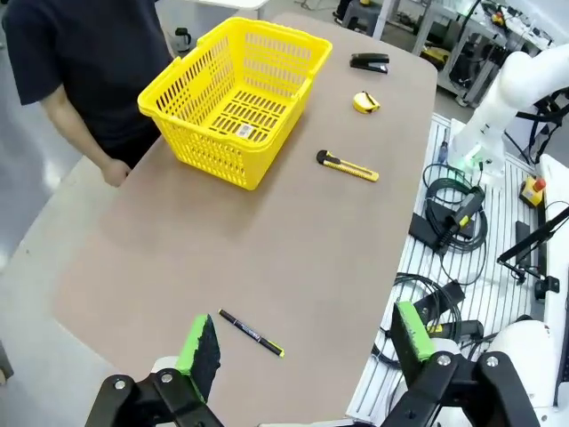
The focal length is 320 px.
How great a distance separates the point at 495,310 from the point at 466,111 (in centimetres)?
200.2

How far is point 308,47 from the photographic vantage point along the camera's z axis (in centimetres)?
64.1

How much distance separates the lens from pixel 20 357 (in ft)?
3.792

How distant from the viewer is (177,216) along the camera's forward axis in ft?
2.023

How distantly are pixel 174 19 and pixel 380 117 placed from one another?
2.591 m

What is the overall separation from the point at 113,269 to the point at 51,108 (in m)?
0.421

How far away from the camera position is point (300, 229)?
625mm

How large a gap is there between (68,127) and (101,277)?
405mm

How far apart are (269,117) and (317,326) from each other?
48.4 cm

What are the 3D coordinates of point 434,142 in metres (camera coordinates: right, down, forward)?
(0.496, -0.240, 0.957)

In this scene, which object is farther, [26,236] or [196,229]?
[26,236]

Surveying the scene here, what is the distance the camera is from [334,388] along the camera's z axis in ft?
1.610

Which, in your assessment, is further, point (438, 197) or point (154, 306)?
point (438, 197)

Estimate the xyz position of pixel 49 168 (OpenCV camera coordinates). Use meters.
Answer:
(-1.523, -0.310, 1.694)

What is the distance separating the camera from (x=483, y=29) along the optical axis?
1650 millimetres

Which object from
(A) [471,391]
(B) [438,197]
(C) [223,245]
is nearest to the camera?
(A) [471,391]

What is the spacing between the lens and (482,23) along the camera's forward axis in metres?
1.640

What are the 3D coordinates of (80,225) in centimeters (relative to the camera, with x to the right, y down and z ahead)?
(-112.5, 5.2, 154.4)

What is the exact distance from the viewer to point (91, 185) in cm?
166.3

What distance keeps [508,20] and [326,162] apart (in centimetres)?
222.4

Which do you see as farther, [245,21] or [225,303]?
[245,21]

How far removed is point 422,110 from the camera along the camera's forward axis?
0.824m

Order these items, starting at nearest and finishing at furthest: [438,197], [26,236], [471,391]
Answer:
[471,391] → [438,197] → [26,236]
